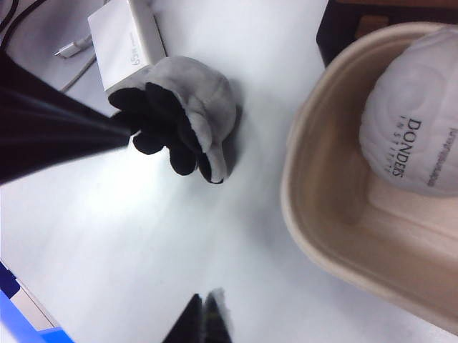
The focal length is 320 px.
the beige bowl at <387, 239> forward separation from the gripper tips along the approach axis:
3in
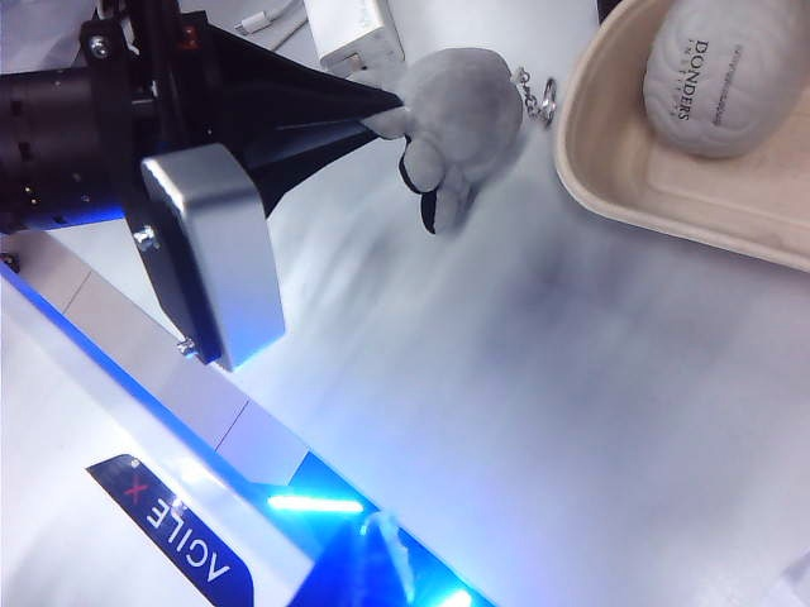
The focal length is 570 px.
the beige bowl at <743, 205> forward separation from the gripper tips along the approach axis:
7in
